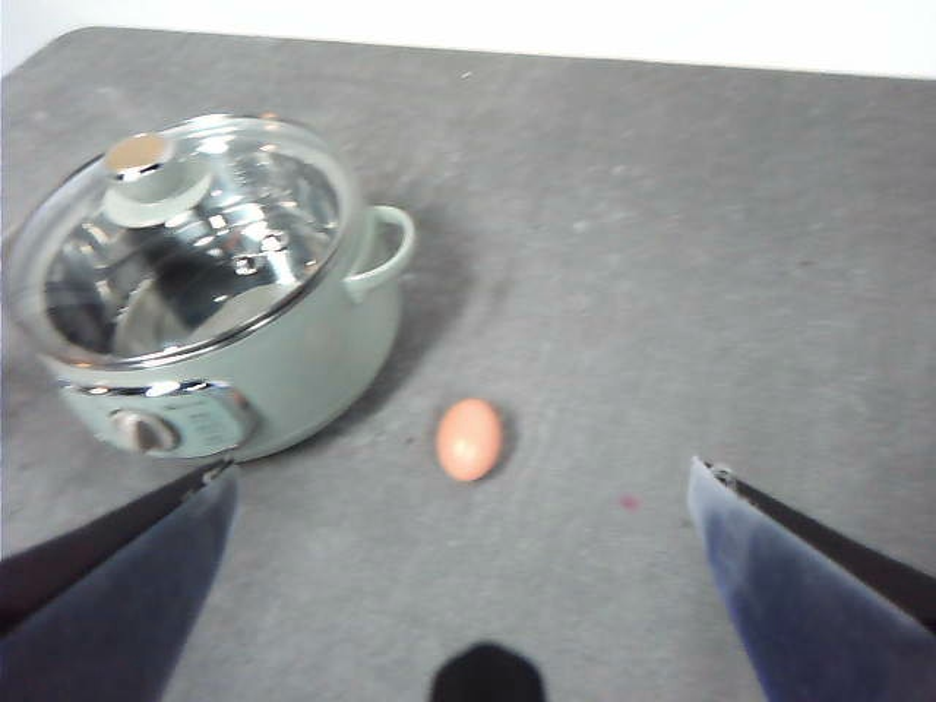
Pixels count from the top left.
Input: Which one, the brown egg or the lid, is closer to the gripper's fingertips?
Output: the brown egg
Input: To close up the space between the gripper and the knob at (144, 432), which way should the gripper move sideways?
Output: left
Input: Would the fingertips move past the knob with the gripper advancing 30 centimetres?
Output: yes
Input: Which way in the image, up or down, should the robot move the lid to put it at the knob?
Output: down
